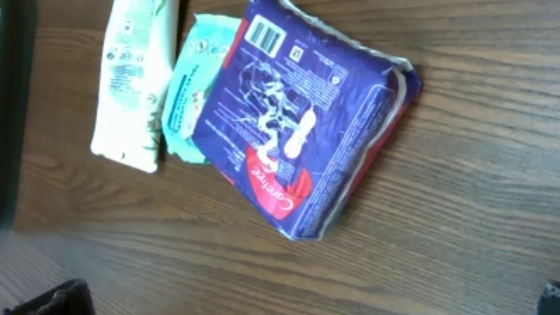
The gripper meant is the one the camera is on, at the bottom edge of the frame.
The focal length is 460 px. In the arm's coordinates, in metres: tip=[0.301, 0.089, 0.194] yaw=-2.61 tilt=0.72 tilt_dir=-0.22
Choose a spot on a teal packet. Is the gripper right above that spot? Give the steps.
Teal packet: pixel (211, 35)
Going straight down, the gripper lands at: (501, 211)
Offset right in the image ≈ -0.223 m
Offset up in the image ≈ 0.132 m
Image right, in the arm's axes = (cos(yaw), sin(yaw)) = (cos(-2.61), sin(-2.61)) = (-0.862, -0.507)
Image up, in the arm's axes = (-sin(yaw), cos(yaw)) = (0.507, -0.862)
Move = offset right × image right + offset up × image up = -0.223 × (-0.862, -0.507) + 0.132 × (0.507, -0.862) = (0.259, -0.001) m
New position = tip + move = (0.301, 0.089) + (0.259, -0.001) = (0.560, 0.088) m
Length of the move = √(0.259² + (-0.001)²) = 0.259 m
Lined up (within 0.02 m)? 0.259 ≥ 0.02, so no
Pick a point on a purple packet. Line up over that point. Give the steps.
Purple packet: pixel (310, 96)
Going straight down, the gripper lands at: (501, 211)
Offset right in the image ≈ -0.099 m
Offset up in the image ≈ 0.069 m
Image right, in the arm's axes = (cos(yaw), sin(yaw)) = (cos(-2.61), sin(-2.61)) = (-0.862, -0.507)
Image up, in the arm's axes = (-sin(yaw), cos(yaw)) = (0.507, -0.862)
Move = offset right × image right + offset up × image up = -0.099 × (-0.862, -0.507) + 0.069 × (0.507, -0.862) = (0.120, -0.009) m
New position = tip + move = (0.301, 0.089) + (0.120, -0.009) = (0.421, 0.080) m
Length of the move = √(0.120² + (-0.009)²) = 0.120 m
Lined up to begin with (within 0.02 m)? 0.120 ≥ 0.02, so no
